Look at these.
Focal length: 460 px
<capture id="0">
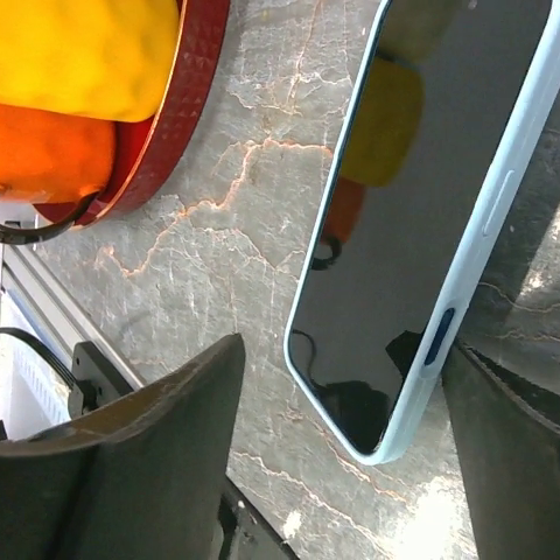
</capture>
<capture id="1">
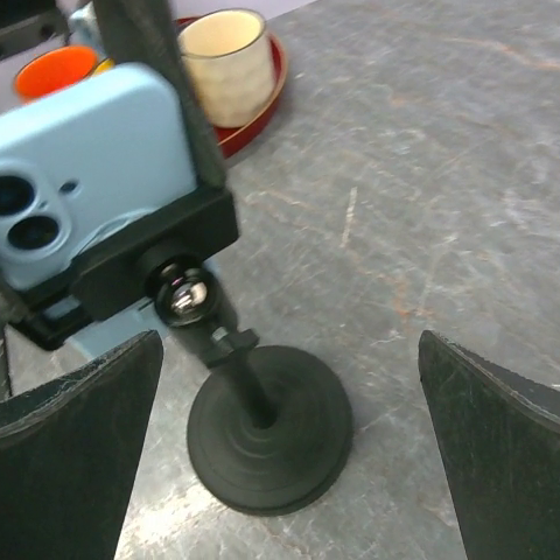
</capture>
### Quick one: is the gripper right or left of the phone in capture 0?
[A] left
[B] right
A

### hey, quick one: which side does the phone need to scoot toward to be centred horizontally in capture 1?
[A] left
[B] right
B

